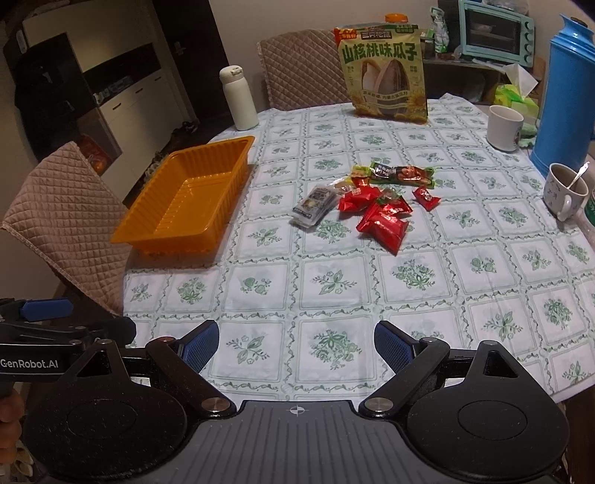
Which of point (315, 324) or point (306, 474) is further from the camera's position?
point (315, 324)

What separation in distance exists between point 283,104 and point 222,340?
123.4 cm

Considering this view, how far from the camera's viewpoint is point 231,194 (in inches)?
17.76

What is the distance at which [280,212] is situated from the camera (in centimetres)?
44.3

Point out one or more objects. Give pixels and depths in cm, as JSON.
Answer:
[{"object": "small wrapped snacks", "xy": [372, 203], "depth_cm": 38.5}]

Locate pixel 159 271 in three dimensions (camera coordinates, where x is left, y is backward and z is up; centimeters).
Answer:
(22.6, -41.8, -2.3)

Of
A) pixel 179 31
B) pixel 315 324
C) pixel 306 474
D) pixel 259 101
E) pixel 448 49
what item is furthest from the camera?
pixel 179 31

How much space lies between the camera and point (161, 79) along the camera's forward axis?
91.30 inches

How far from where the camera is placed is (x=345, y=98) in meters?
1.165

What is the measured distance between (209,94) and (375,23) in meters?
2.964

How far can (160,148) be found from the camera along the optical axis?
8.080 ft

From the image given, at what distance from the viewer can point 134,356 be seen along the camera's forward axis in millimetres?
79

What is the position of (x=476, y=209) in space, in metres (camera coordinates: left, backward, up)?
(-0.278, -0.364, 0.074)

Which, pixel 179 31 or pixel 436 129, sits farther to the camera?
pixel 179 31

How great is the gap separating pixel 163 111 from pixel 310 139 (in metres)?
2.687

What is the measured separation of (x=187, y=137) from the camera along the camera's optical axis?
2.693m

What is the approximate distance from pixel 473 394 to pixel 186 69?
3.538 metres

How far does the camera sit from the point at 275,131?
0.646m
